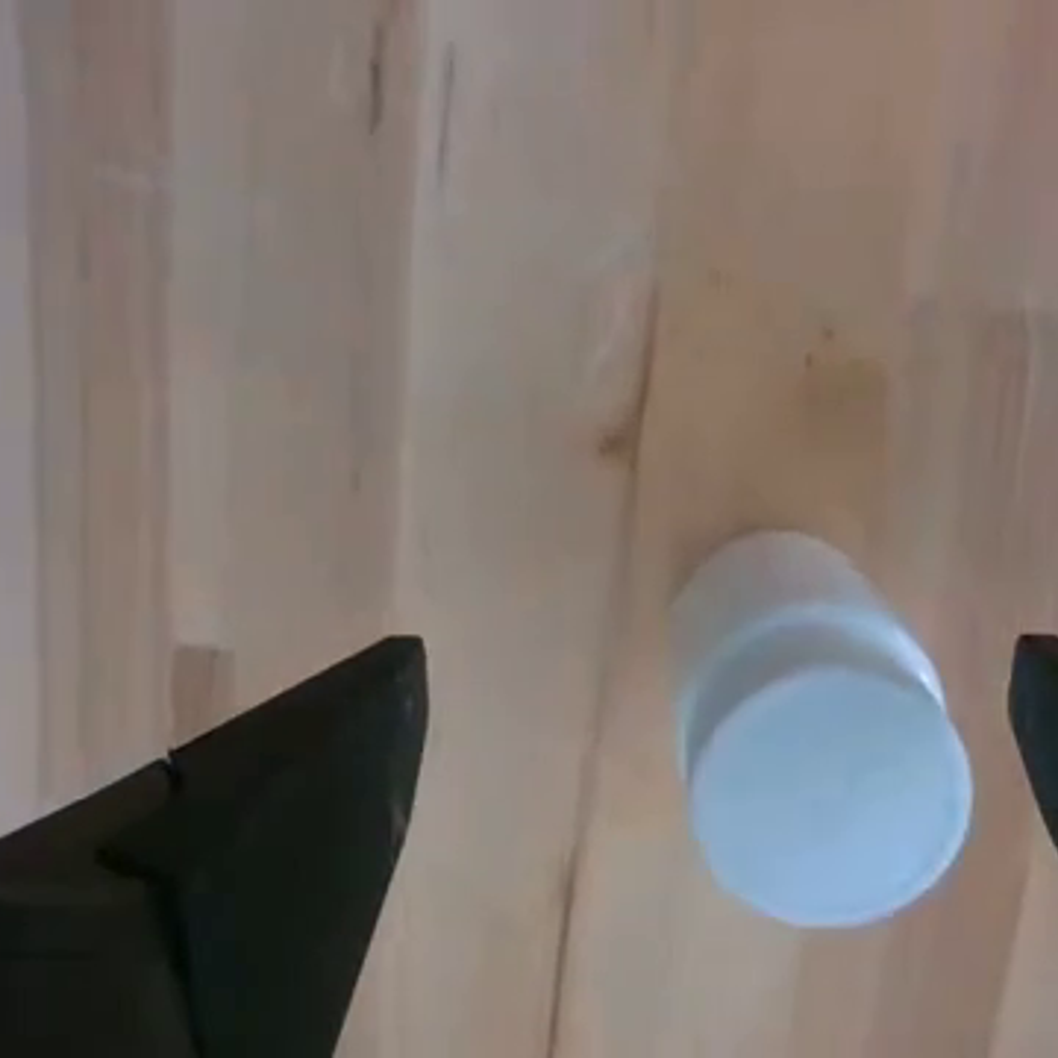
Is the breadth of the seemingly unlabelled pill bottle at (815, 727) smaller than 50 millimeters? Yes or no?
Yes.
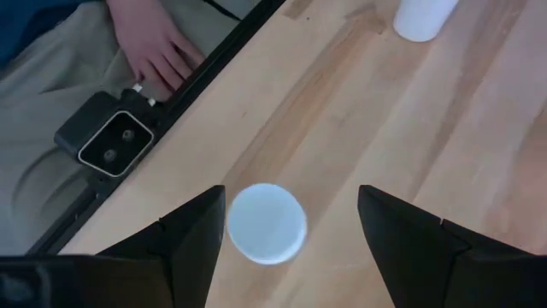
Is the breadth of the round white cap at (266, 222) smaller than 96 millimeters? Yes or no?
Yes.
